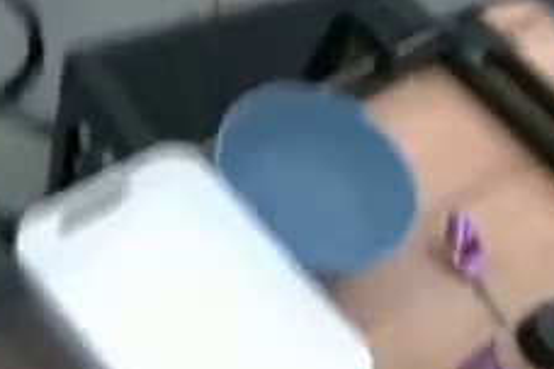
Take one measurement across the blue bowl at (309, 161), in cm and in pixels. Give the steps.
Actual span ≈ 15.1 cm
Opposite edges: (251, 93), (391, 253)
Apparent span = √((391 - 251)² + (253 - 93)²) = 213 px
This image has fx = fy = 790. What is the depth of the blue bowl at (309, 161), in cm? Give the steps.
Depth = focal length × actual span / apparent span = 790 × 15.1 / 213 = 56.0 cm
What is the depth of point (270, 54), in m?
1.087
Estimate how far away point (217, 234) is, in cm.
49.6
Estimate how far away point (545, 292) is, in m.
0.643
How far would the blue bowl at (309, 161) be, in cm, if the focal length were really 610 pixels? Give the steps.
Depth = focal length × actual span / apparent span = 610 × 15.1 / 213 = 43.2 cm
